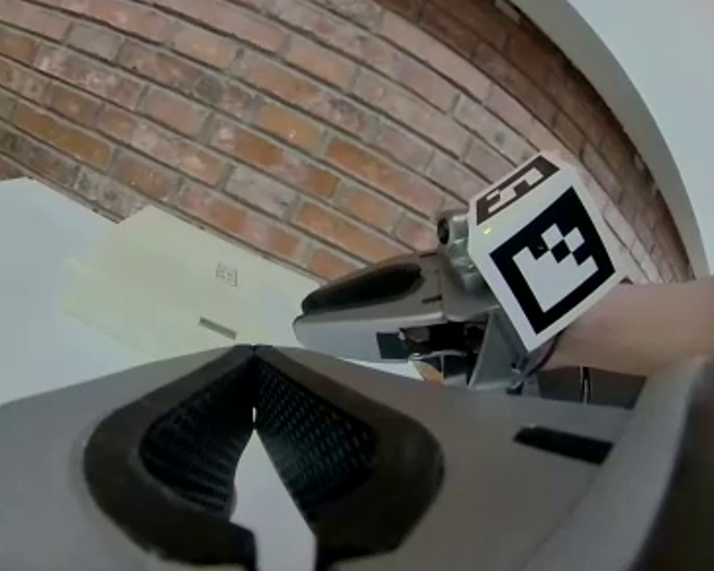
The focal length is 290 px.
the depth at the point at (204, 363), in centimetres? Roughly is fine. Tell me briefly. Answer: The distance between the lens and the point at (204, 363) is 9 centimetres.
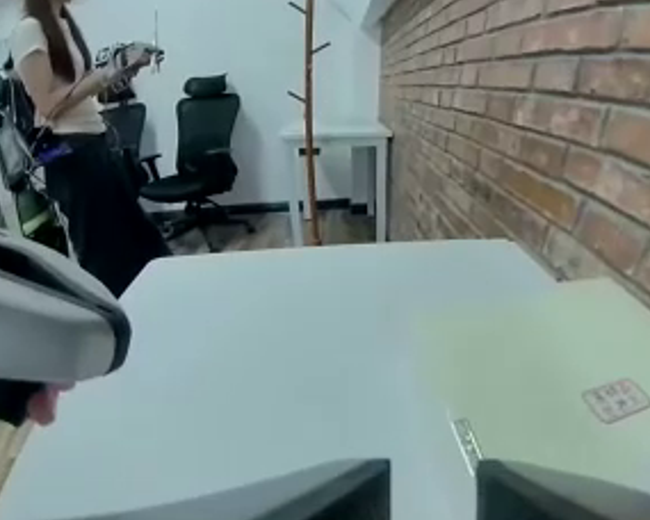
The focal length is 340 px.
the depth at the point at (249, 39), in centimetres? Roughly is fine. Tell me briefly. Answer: The distance between the lens and the point at (249, 39) is 243 centimetres.
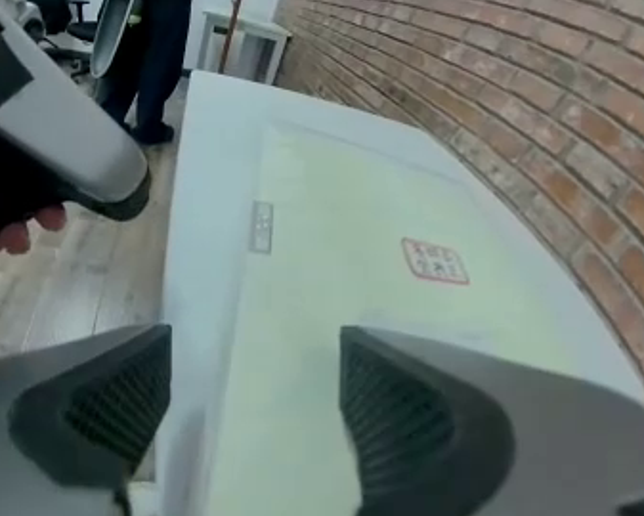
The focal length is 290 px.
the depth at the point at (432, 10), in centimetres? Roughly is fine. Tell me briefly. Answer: The distance between the lens and the point at (432, 10) is 65 centimetres.
